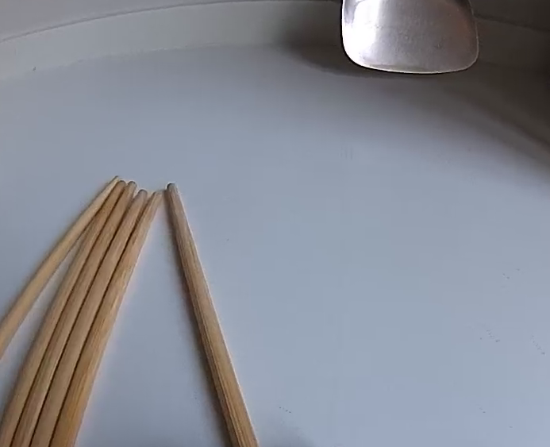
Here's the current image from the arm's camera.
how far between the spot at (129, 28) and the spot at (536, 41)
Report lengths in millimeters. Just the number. 348
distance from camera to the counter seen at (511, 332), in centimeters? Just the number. 15.4
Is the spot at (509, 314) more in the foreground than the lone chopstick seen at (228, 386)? no
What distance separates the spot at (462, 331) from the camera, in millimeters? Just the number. 155
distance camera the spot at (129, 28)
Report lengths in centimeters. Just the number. 40.8
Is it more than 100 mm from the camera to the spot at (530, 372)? yes
